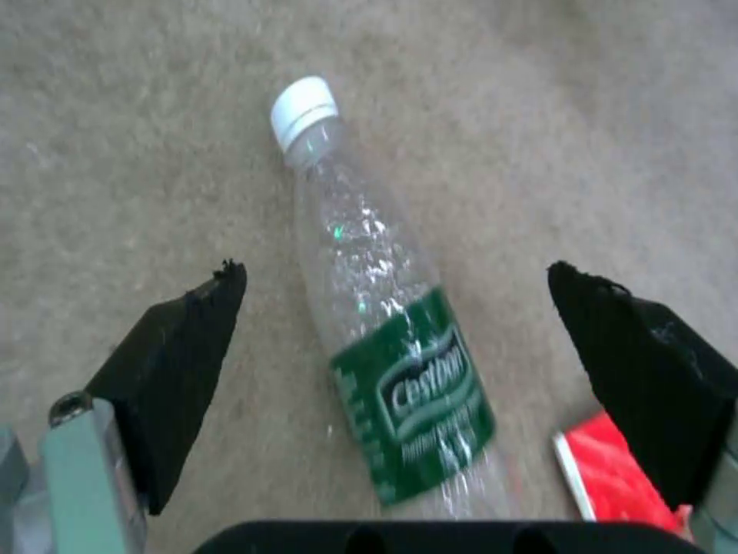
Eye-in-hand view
<question>ok so the point at (389, 358) and the point at (500, 398), which one is further away from the camera in this shot
A) the point at (500, 398)
B) the point at (389, 358)</question>
<answer>A</answer>
<question>Could you estimate how far the point at (324, 467) is from the camera?
A) 30.8 centimetres
B) 18.7 centimetres
C) 11.4 centimetres</question>
<answer>B</answer>
<question>Say how much deeper the point at (680, 228) sits than the point at (163, 464).
A) 25.2 centimetres
B) 18.0 centimetres</question>
<answer>A</answer>
<question>Give the depth of the point at (709, 125) relative to the camera.
A) 24.0 centimetres
B) 10.3 centimetres
C) 36.7 centimetres
D) 15.7 centimetres</question>
<answer>C</answer>
<question>From where this photo was taken, how far away is the point at (354, 491)?
A) 30.2 centimetres
B) 19.1 centimetres
C) 12.0 centimetres
D) 7.6 centimetres</question>
<answer>B</answer>
<question>Distance, the point at (709, 125) to the point at (163, 464)?
A) 111.8 centimetres
B) 74.5 centimetres
C) 33.1 centimetres
D) 49.6 centimetres</question>
<answer>D</answer>
